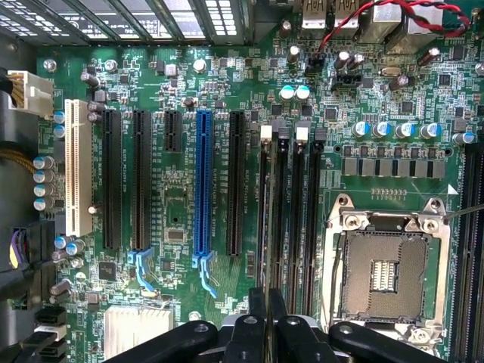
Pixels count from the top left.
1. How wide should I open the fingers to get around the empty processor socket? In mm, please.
About 49 millimetres.
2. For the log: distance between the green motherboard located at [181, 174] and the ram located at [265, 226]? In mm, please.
About 65 millimetres.
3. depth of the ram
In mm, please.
About 191 millimetres.
